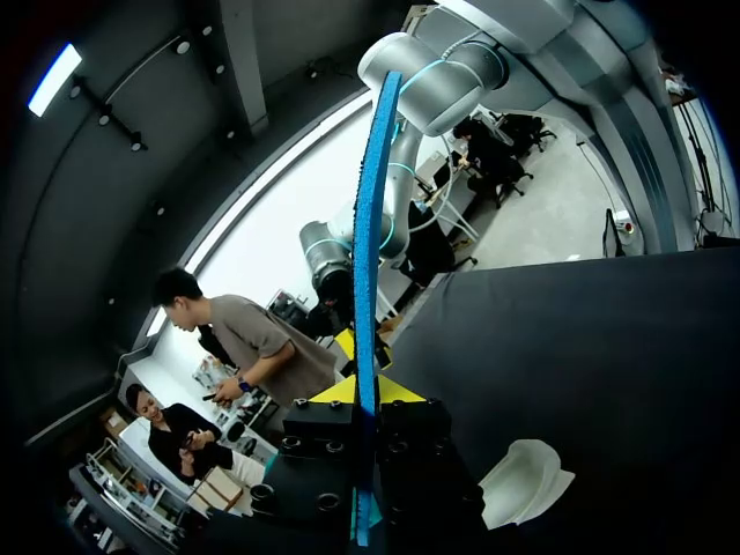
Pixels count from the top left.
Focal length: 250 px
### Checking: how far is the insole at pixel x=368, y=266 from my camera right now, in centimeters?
I'd say 8.4 centimeters.

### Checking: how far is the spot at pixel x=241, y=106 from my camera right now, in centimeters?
I'd say 185.6 centimeters.

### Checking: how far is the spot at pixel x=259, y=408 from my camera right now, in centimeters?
I'd say 250.3 centimeters.

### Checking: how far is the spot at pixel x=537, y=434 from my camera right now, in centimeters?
I'd say 24.4 centimeters.

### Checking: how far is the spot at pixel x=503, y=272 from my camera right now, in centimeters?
I'd say 62.1 centimeters.

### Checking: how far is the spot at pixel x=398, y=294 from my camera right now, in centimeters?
I'd say 327.7 centimeters.

